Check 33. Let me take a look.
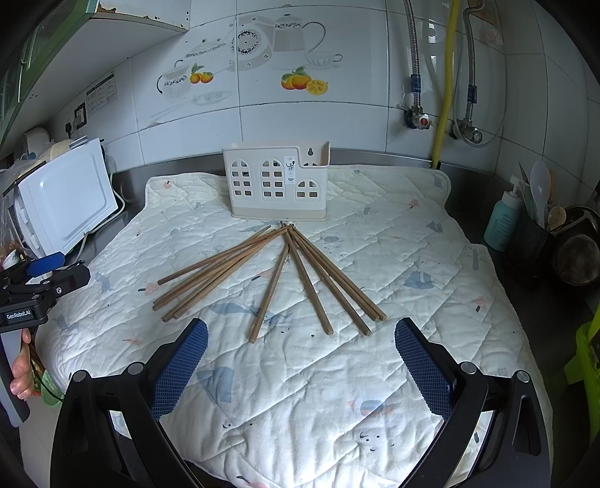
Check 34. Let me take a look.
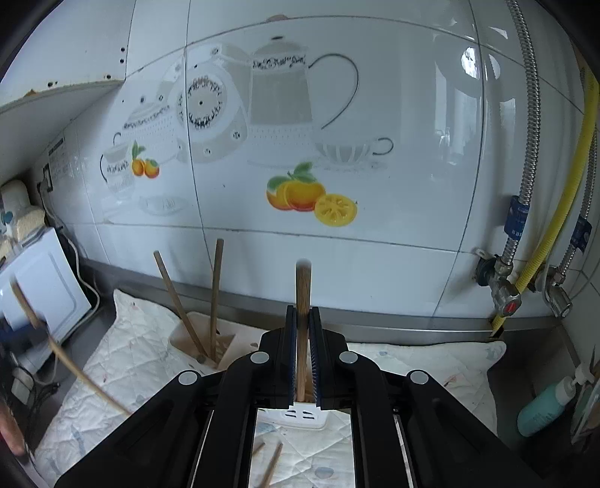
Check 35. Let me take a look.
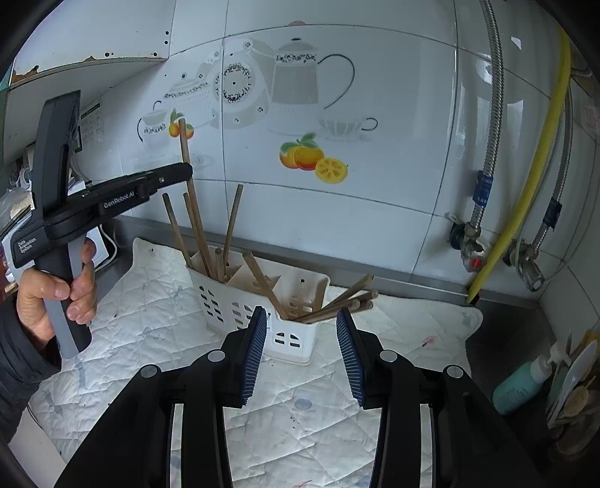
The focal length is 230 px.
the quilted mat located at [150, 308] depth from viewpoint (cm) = 39.5
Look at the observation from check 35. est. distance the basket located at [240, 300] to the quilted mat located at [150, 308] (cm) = 26.6
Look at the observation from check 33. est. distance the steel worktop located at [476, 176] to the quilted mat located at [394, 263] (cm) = 37.6
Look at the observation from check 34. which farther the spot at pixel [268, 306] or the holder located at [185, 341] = spot at pixel [268, 306]
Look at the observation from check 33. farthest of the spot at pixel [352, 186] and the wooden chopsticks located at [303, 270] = spot at pixel [352, 186]
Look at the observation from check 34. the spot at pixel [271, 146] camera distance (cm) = 22.1
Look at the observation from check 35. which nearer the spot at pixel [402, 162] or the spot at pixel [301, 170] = spot at pixel [402, 162]
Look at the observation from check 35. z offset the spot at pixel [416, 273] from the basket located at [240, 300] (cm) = 6.9
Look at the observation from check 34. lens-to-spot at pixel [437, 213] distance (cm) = 21.5
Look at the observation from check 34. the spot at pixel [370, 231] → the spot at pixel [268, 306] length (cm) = 17.6
